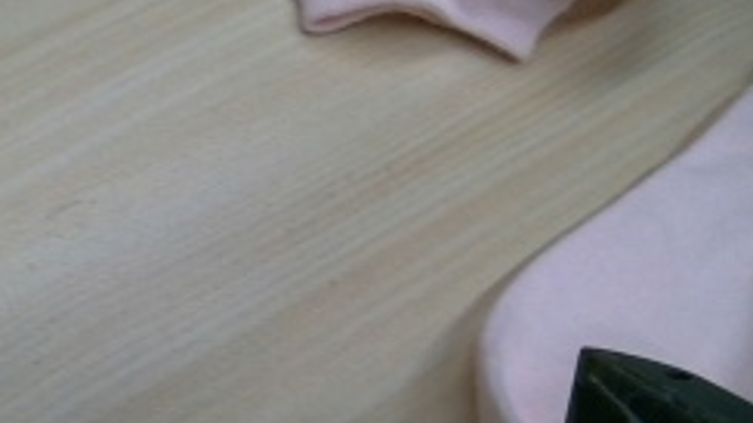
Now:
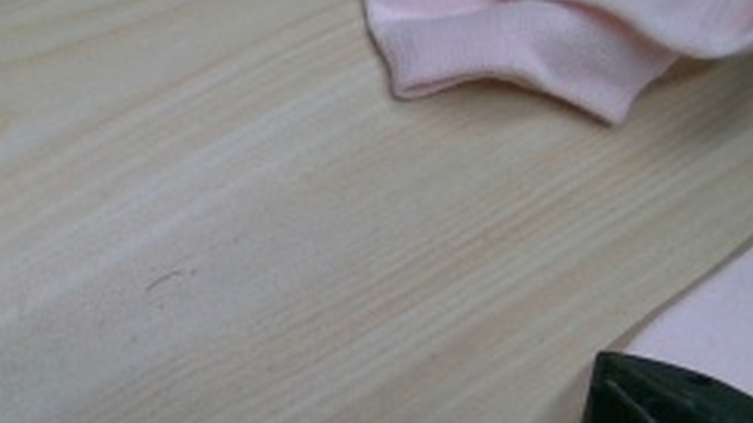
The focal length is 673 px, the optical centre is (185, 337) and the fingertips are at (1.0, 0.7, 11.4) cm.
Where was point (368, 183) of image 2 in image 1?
[274, 116]
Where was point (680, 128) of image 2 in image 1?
[585, 66]
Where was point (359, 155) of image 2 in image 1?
[266, 88]
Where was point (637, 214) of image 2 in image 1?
[539, 148]
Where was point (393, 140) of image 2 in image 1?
[301, 74]
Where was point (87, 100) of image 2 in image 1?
out of view
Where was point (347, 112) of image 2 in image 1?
[255, 46]
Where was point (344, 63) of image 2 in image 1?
out of view
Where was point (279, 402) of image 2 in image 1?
[177, 327]
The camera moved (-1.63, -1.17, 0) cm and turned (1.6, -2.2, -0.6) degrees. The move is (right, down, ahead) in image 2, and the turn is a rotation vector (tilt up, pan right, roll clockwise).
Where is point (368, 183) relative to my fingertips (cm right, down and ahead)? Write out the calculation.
Match in image 1: (274, 116)
Lens distortion: small
Without the rotation = (274, 116) rotated by (-1.6, 2.2, 0.6) degrees = (302, 136)
Disparity in x = 302 - 368 = -66 px
Pixels from centre = 302 - 185 = 117 px
Depth = (focal length * move right - pixels from centre * move ahead) / disparity = (673 * (-1.63) - 117 * 0) / (-66) = (-1096.99 - 0) / (-66) = -1096.99 / (-66) = 16.6 cm
Right of the camera = (x - centre x) * depth / focal length = (368 - 185) * 16.6 / 673 = 4.5 cm
Down from the camera = (y - centre y) * depth / focal length = (183 - 337) * 16.6 / 673 = -3.8 cm
From the fingertips = (right, down, depth) - fingertips = (4.5, -3.8, 16.6) - (1.0, 0.7, 11.4) = (3.5, -4.5, 5.2) cm
Between the fingers? no
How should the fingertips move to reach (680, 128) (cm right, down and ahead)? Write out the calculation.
Match in image 1: (585, 66)
Lens distortion: small
Without the rotation = (585, 66) rotated by (-1.6, 2.2, 0.6) degrees = (619, 86)
Disparity in x = 619 - 680 = -61 px
Pixels from centre = 619 - 185 = 434 px
Depth = (focal length * move right - pixels from centre * move ahead) / disparity = (673 * (-1.63) - 434 * 0) / (-61) = (-1096.99 - 0) / (-61) = -1096.99 / (-61) = 18.0 cm
Right of the camera ~ 13.4 cm
Down from the camera ~ -5.7 cm
From the fingertips = (right, down, depth) - fingertips = (13.4, -5.7, 18.0) - (1.0, 0.7, 11.4) = (12.4, -6.4, 6.6) cm
Between the fingers? no
